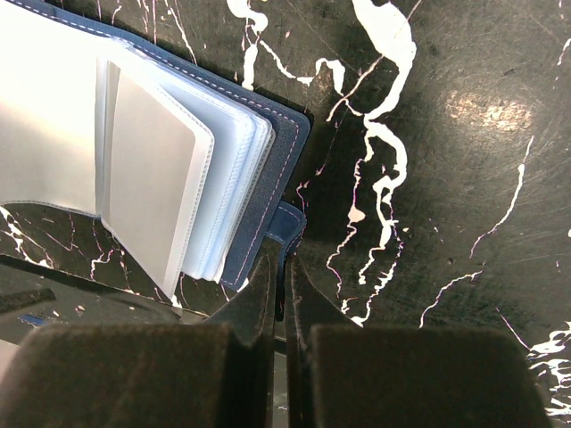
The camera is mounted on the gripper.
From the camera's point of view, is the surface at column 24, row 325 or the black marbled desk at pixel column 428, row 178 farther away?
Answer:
the surface at column 24, row 325
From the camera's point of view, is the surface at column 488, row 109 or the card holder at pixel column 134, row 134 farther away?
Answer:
the card holder at pixel column 134, row 134
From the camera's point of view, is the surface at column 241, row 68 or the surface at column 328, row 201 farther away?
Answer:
the surface at column 328, row 201
